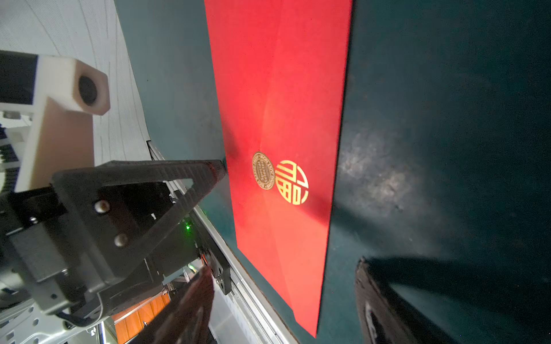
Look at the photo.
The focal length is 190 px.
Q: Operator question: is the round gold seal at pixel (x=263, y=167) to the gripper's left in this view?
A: yep
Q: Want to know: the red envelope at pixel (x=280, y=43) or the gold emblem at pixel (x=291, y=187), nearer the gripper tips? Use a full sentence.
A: In the comparison of the red envelope at pixel (x=280, y=43) and the gold emblem at pixel (x=291, y=187), the gripper's nearest is the gold emblem.
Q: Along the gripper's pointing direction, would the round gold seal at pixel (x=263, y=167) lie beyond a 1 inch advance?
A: yep
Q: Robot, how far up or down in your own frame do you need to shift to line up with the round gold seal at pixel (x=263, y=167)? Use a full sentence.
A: To bring the jaws onto the round gold seal at pixel (x=263, y=167) vertically in the wrist view, the gripper should travel 1.2 inches up.
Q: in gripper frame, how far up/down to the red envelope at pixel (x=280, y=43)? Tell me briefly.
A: Move 3.8 inches up.
